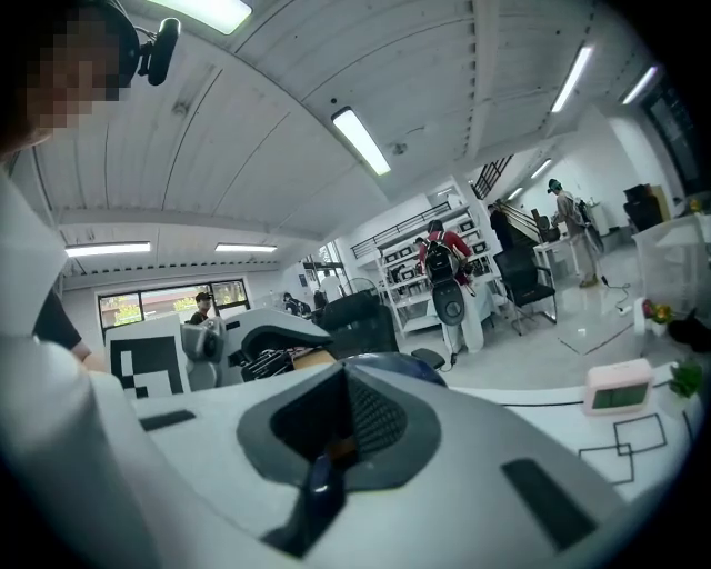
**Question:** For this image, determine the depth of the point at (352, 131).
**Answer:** About 1226 mm.

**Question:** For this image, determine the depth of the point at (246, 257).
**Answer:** About 3812 mm.

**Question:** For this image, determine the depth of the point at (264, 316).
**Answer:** About 173 mm.

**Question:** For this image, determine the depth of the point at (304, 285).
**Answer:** About 5035 mm.

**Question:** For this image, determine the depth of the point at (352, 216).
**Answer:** About 3702 mm.

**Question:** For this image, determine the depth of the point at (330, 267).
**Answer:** About 5096 mm.

